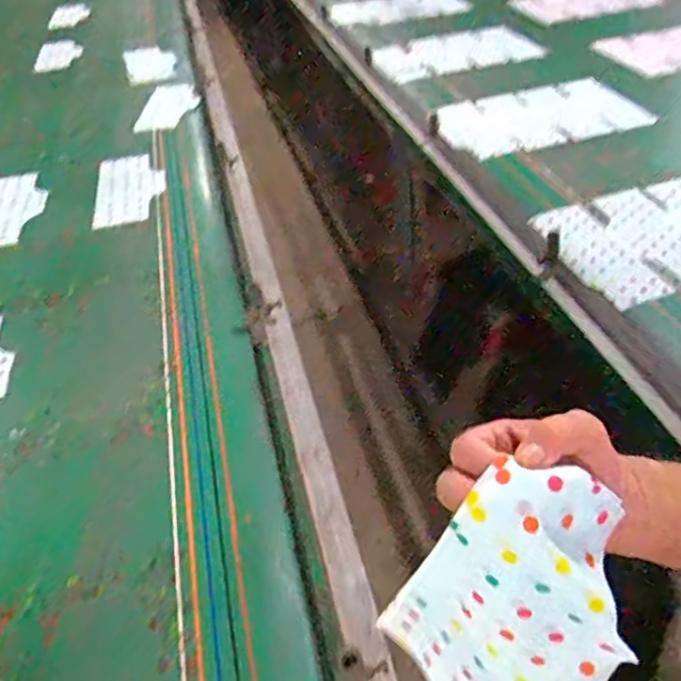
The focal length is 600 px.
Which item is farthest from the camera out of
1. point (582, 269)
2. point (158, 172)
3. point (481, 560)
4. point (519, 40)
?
point (519, 40)

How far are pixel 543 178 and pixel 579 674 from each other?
1068 mm

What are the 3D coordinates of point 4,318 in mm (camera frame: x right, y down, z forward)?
(-561, -39, 1049)

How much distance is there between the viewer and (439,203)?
44.27 inches

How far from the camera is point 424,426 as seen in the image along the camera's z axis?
3.429ft

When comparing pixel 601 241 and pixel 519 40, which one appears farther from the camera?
pixel 519 40

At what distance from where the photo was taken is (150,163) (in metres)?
1.432

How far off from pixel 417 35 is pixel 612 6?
33.27 inches

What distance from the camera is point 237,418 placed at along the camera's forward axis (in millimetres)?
821

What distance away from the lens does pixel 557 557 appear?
352mm

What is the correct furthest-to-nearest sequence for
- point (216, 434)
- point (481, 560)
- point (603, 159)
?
point (603, 159)
point (216, 434)
point (481, 560)

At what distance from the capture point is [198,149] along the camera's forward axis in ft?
4.908

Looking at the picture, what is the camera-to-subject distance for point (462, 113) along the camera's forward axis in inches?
58.62

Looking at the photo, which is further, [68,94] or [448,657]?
[68,94]

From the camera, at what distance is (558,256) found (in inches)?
38.82

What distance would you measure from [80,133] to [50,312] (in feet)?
3.425

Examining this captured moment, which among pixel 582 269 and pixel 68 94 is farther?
pixel 68 94

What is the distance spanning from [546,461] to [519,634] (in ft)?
0.422

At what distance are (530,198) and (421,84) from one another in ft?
2.063

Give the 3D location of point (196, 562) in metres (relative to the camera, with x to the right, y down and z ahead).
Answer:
(-0.153, 0.238, 0.670)

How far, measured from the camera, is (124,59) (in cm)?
210.6

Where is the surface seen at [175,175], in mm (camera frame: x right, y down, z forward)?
(-369, -375, 1364)

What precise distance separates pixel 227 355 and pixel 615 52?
1565 millimetres
